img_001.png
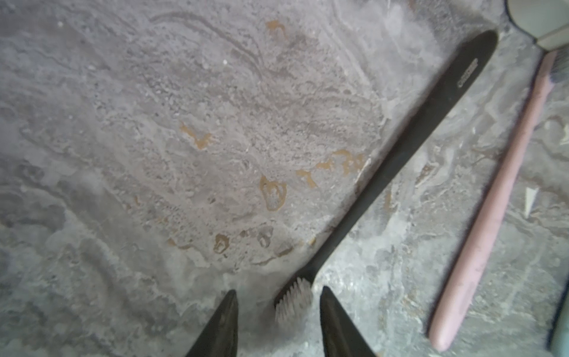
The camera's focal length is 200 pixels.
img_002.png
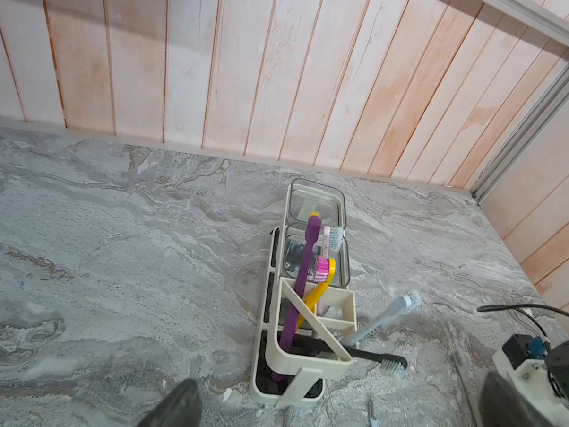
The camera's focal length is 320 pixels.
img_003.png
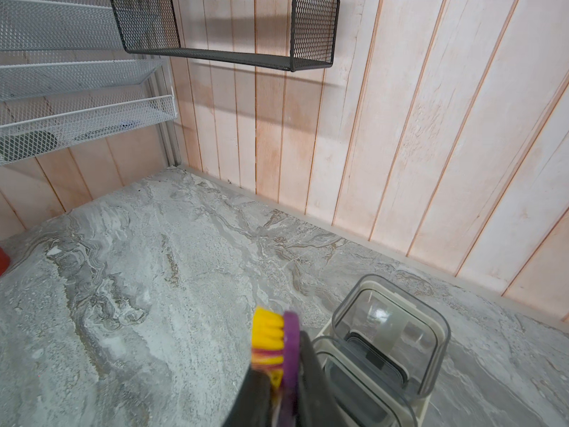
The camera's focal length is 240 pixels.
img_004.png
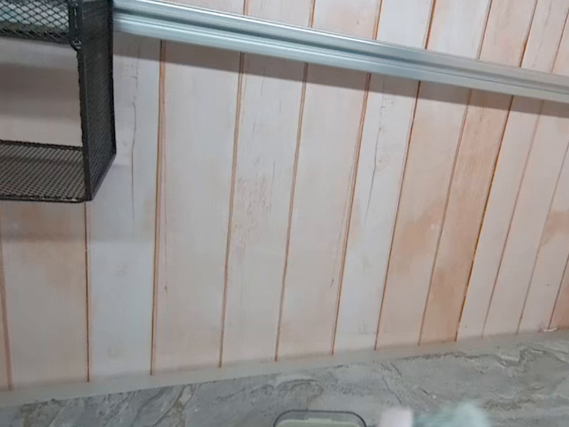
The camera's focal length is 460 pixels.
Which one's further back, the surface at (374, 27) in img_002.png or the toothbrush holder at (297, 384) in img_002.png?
surface at (374, 27) in img_002.png

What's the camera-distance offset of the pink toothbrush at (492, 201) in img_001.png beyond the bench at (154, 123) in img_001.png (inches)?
1.1

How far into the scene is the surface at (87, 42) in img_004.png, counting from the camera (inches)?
14.1

